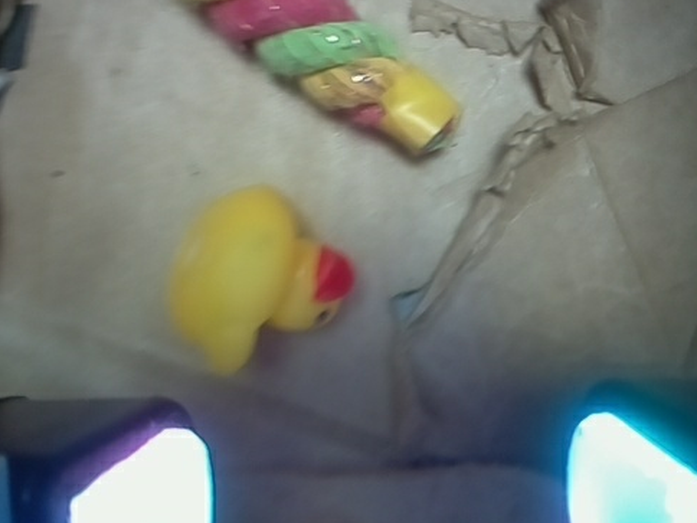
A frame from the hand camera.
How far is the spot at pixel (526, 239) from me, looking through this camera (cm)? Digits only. 9.9
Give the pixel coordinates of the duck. (252, 278)
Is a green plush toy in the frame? no
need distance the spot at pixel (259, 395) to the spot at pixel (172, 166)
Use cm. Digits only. 5.3
